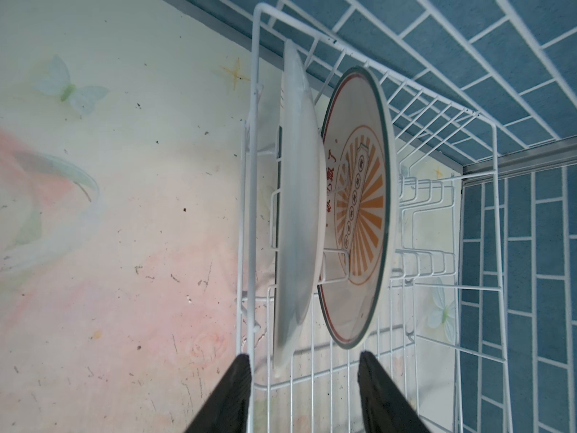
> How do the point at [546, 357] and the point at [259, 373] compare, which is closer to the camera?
point at [259, 373]
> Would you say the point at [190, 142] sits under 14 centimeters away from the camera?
no
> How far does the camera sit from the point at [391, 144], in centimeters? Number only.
11.7
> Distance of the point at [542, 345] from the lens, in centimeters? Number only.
38.4
